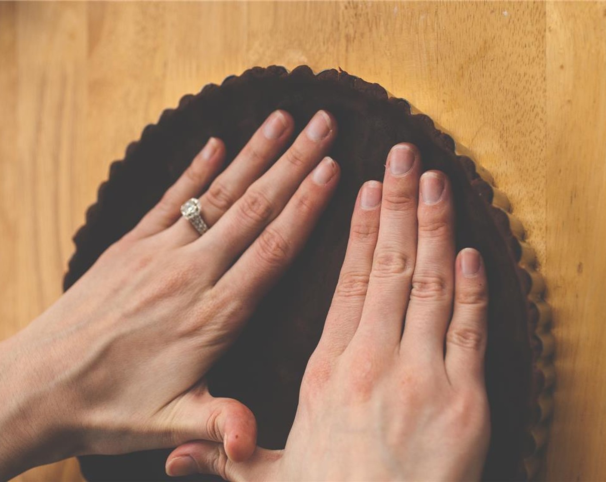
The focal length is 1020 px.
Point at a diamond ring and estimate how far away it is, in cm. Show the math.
Position in the image: (194, 214)
Edges: (187, 201), (203, 233)
Apparent size = √((203 − 187)² + (233 − 201)²) = 36 px
Physical size ≈ 1.6 cm
Distance = focal length × physical size ÷ apparent size = 1020 × 1.6 ÷ 36 = 45.3 cm
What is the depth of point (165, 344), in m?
0.418
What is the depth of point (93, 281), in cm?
44.9
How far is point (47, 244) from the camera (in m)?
0.535
